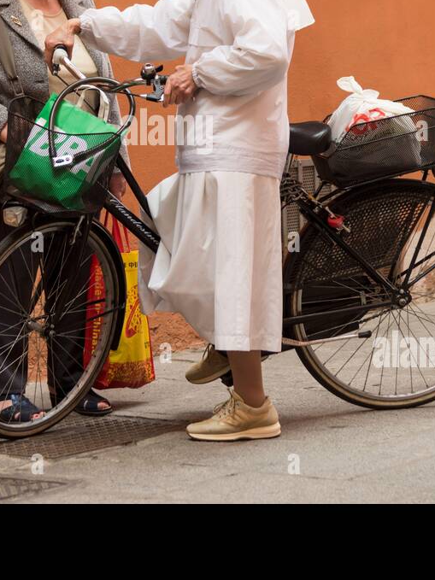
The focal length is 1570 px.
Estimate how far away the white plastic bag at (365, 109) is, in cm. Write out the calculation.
Edges: (332, 112), (412, 112)
Actual size ≈ 27.8 cm
Apparent size = 412 − 332 = 80 px
Depth = focal length × actual size ÷ apparent size = 1570 × 27.8 ÷ 80 = 545.6 cm
